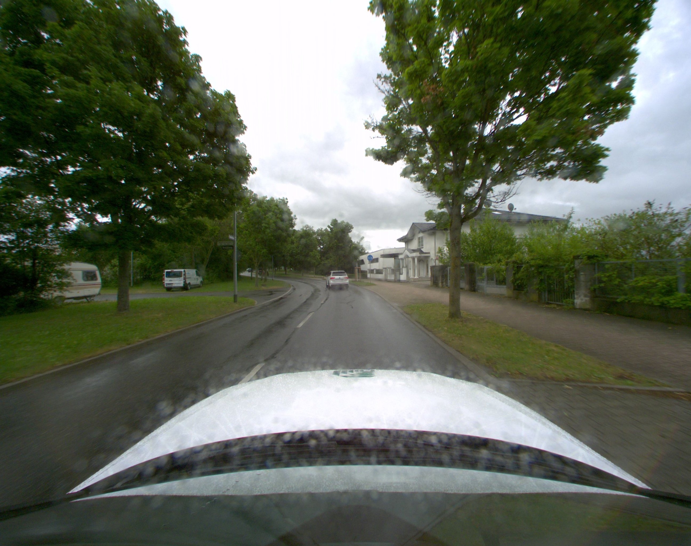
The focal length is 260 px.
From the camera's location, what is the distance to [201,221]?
12767 mm

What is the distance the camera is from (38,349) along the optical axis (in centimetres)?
463

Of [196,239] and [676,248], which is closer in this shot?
[676,248]

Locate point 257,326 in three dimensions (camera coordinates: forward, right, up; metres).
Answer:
(7.53, -2.70, -1.57)

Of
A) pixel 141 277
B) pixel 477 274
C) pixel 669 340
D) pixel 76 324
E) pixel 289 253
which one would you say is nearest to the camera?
pixel 669 340

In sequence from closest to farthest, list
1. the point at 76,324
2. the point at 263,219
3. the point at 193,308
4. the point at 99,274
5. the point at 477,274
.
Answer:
the point at 76,324, the point at 193,308, the point at 477,274, the point at 99,274, the point at 263,219

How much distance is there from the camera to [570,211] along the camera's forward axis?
30.6 feet

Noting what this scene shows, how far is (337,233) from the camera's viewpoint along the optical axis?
39823 mm

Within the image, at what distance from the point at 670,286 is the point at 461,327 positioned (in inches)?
198

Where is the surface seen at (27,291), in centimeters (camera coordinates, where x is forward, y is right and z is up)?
(1066, -1329, -81)

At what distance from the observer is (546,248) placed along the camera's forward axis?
11.2m

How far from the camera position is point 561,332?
541 cm

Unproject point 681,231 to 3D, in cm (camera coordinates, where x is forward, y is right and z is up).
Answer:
(711, 909, 107)

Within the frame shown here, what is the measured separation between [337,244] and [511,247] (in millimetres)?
25365

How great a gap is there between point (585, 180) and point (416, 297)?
8.95m

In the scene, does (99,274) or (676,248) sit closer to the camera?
(676,248)

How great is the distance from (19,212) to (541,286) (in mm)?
19893

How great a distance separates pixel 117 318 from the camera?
783 centimetres

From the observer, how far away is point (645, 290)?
678cm

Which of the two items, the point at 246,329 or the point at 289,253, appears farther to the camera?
the point at 289,253

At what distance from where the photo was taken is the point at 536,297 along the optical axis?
32.4 feet

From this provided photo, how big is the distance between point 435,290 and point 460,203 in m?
9.83

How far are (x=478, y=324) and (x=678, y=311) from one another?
4.29m
